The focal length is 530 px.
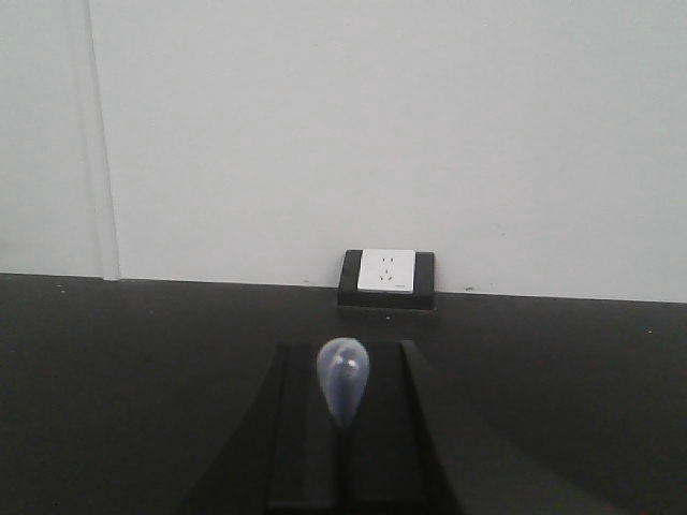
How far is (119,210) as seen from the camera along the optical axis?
0.946 m

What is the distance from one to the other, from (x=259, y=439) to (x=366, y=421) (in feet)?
0.063

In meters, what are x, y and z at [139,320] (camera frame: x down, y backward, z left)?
(0.113, -0.771, 0.298)

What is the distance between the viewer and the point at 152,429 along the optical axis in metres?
0.507

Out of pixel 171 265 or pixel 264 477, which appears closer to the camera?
pixel 264 477

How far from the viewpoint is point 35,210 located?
0.970 meters

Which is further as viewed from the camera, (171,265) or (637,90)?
(171,265)

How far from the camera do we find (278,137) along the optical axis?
867 mm

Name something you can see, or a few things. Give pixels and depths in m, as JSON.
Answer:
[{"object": "wall socket", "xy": [386, 274], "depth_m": 0.830}, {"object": "dropper", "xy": [344, 390], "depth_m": 0.100}, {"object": "black table", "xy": [130, 355], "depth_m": 0.662}]

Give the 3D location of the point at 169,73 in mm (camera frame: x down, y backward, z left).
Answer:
(-280, -873, 288)

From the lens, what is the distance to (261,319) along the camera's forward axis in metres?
0.774

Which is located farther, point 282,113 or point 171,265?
point 171,265

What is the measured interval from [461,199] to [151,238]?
0.545 m

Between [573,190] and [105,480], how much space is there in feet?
2.345

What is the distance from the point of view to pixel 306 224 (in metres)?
0.894

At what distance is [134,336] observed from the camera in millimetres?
718

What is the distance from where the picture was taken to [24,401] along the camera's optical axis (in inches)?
22.00

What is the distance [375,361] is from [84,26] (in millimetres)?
960
